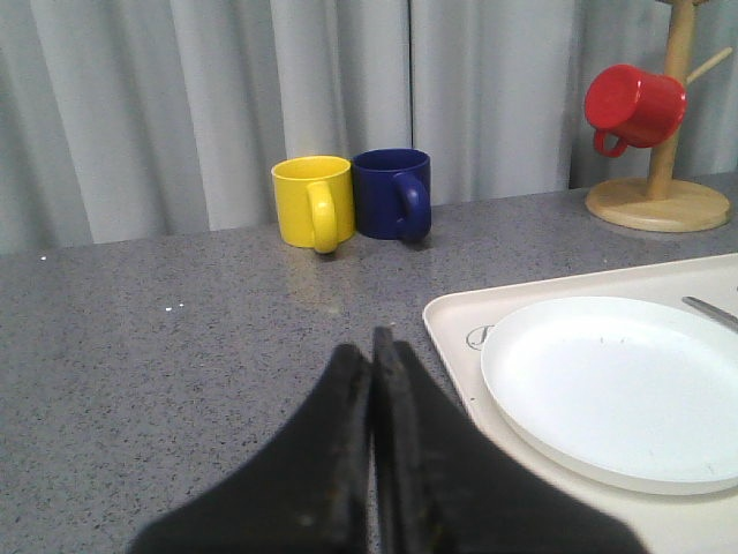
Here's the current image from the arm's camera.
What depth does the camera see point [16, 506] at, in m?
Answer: 0.327 metres
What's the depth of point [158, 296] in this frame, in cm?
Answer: 54.8 centimetres
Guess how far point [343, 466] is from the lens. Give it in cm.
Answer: 7.0 centimetres
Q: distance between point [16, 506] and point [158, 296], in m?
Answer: 0.244 metres
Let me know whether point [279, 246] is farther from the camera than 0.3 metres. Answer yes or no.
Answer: yes
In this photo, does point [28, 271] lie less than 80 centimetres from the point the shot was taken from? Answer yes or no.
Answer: yes
